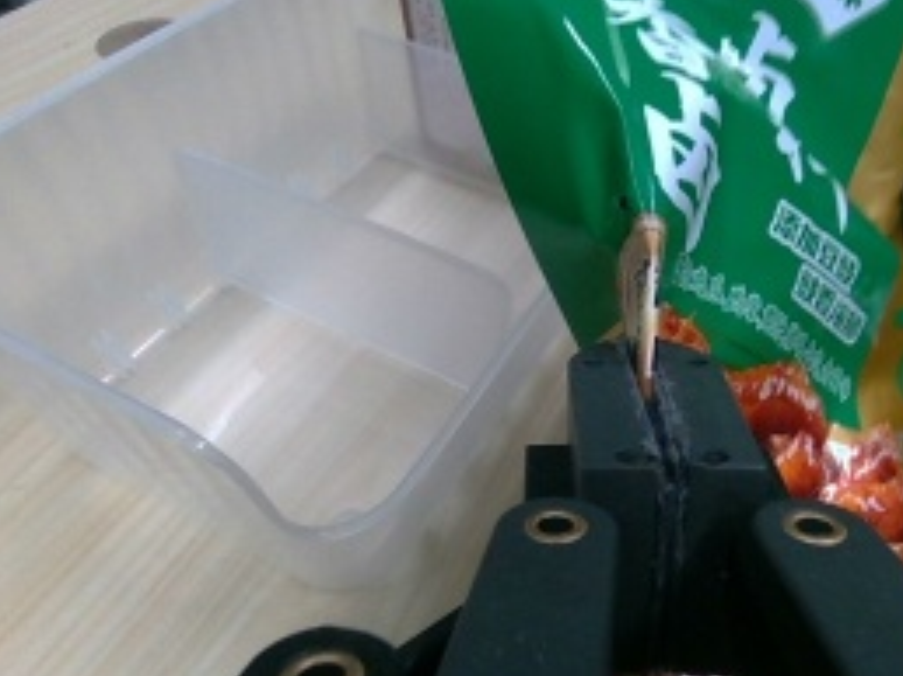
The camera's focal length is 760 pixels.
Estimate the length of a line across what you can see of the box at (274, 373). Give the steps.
Actual size ≈ 17.6 cm
Edge pixels: (102, 67), (391, 580)
Apparent size = √((391 − 102)² + (580 − 67)²) = 589 px
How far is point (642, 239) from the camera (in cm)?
10.4
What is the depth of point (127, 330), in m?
0.262
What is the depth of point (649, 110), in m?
0.113
